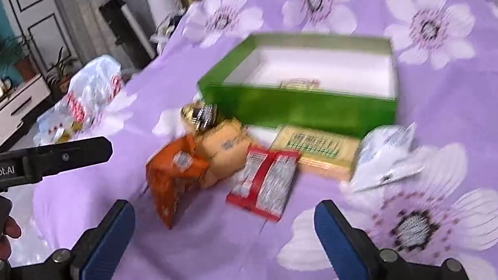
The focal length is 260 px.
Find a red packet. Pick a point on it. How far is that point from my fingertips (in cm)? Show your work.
Where the fingertips would meet: at (230, 204), depth: about 12.9 cm
Red packet: at (264, 183), depth: about 25.3 cm
Forward = object depth - fingertip depth = 25.3 - 12.9 = 12.4 cm
Right of the fingertips: about 3.6 cm
Down from the fingertips: about 1.3 cm
Total distance = sqrt(forward^2 + right^2 + down^2) = sqrt(12.4^2 + 3.6^2 + 1.3^2) = 13.0 cm
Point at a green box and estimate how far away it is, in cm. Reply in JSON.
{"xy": [301, 108], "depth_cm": 29.7}
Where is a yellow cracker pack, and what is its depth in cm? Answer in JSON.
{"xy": [322, 150], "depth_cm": 27.3}
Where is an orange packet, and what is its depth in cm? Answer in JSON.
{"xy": [172, 175], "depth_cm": 24.7}
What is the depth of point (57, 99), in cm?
186.3
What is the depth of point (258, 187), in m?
0.252
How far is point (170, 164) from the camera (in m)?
0.250
